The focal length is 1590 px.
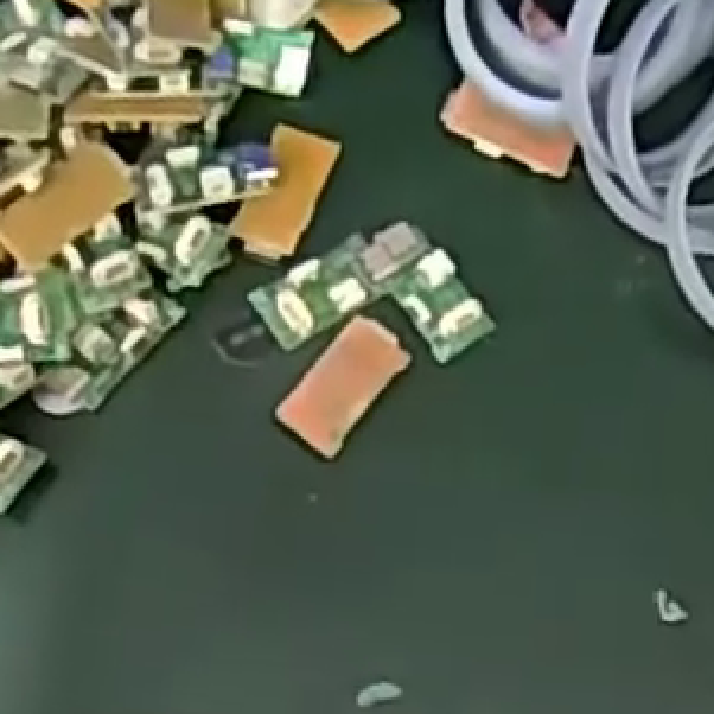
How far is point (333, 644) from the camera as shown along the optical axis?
337 mm

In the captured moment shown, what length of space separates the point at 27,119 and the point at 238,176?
0.167ft

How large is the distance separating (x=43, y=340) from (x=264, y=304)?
49mm

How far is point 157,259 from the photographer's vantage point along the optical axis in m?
0.360

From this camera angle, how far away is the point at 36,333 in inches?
13.81

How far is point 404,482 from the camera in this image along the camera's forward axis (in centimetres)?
35.2

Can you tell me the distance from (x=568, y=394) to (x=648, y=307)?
30 mm

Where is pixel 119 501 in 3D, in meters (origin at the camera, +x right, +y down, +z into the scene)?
(-0.051, 0.031, 0.345)

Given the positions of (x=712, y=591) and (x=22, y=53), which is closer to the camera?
(x=712, y=591)

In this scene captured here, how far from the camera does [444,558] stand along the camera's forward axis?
1.134 ft

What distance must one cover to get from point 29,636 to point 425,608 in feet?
0.276

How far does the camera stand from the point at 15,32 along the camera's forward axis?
395mm

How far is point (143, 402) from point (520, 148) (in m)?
0.108

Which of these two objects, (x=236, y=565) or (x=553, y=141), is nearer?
(x=236, y=565)

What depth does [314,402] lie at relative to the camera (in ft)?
1.162

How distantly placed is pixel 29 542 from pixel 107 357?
0.044m

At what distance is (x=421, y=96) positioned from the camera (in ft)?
1.262

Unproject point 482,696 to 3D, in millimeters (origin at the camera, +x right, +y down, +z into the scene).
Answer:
(27, 72, 335)

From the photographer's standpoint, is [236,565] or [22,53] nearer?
[236,565]

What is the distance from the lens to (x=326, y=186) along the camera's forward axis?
37.2 cm

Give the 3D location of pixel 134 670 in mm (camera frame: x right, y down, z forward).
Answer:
(-47, 66, 332)
